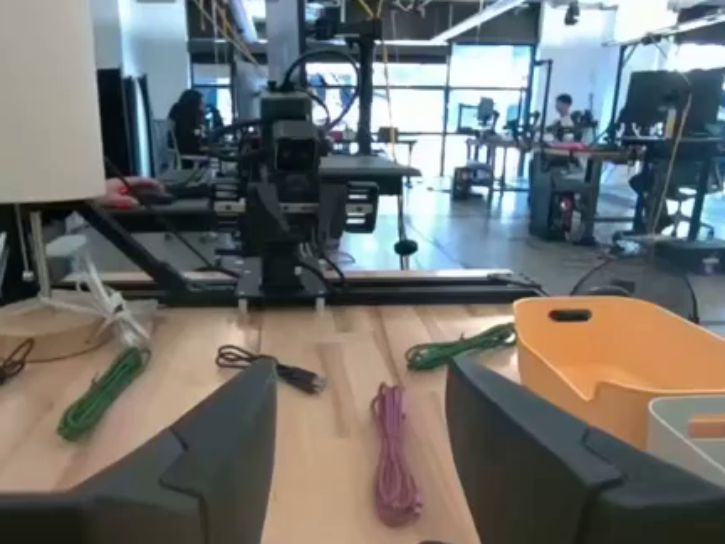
Is it point (566, 249) or point (292, 115) that's farther from the camera?

Point (566, 249)

Is it point (470, 83) or point (635, 321) that's farther from the camera?

Point (470, 83)

Kindly provide the distance between point (566, 249) and point (485, 76).

5.9 ft

What's the camera's distance to point (536, 155)?

17.0 ft

distance camera point (485, 76)

17.1 ft

Depth to point (509, 168), please.

18.2 ft

What's the straight distance from point (536, 155) over to point (635, 321)?

16.1 ft

